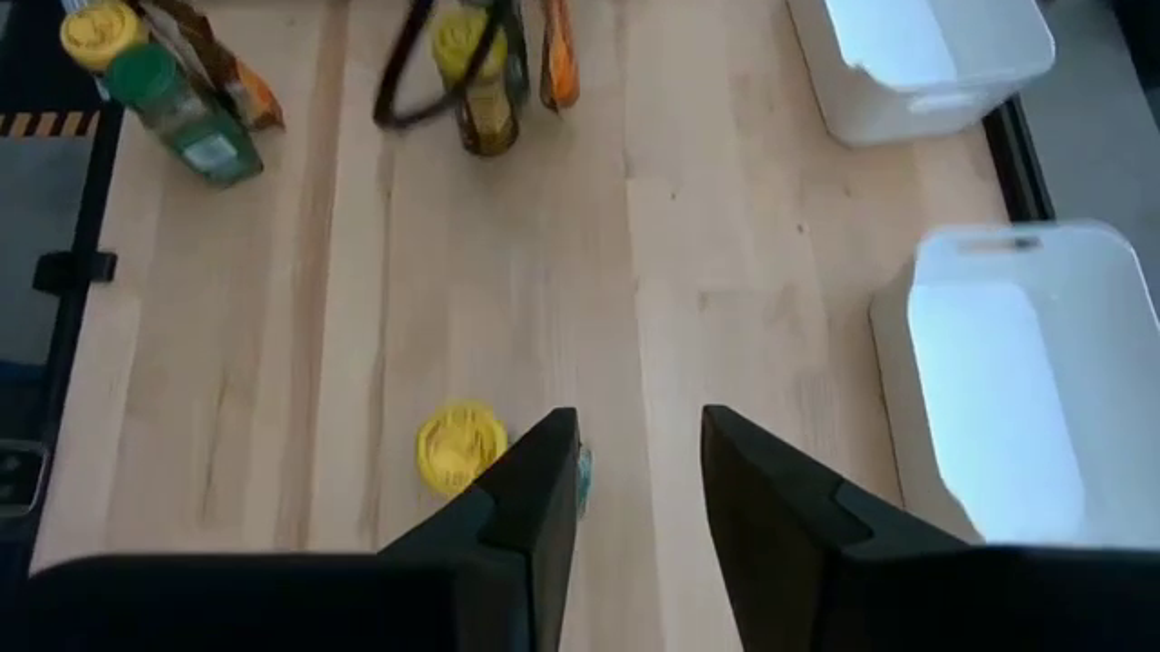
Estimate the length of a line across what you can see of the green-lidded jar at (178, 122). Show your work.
Physical span ≈ 4.4 cm
Opposite edges: (161, 140), (206, 96)
Apparent span = √((206 − 161)² + (140 − 96)²) = 63 px
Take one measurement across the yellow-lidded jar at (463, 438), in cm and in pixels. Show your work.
Physical span ≈ 4.8 cm
Opposite edges: (424, 477), (491, 411)
Apparent span = √((491 − 424)² + (477 − 411)²) = 94 px
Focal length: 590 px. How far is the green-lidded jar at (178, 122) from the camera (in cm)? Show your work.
Distance from the camera = focal length × physical span / apparent span = 590 × 4.4 / 63 = 41.2 cm
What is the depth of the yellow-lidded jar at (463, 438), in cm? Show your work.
Distance from the camera = focal length × physical span / apparent span = 590 × 4.8 / 94 = 30.1 cm
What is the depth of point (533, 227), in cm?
45.9
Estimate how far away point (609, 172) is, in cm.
47.3
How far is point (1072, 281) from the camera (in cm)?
39.8
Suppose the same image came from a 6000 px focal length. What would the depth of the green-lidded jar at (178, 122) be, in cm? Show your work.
Distance from the camera = focal length × physical span / apparent span = 6000 × 4.4 / 63 = 419.0 cm
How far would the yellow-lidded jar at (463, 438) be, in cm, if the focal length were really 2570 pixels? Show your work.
Distance from the camera = focal length × physical span / apparent span = 2570 × 4.8 / 94 = 131.2 cm
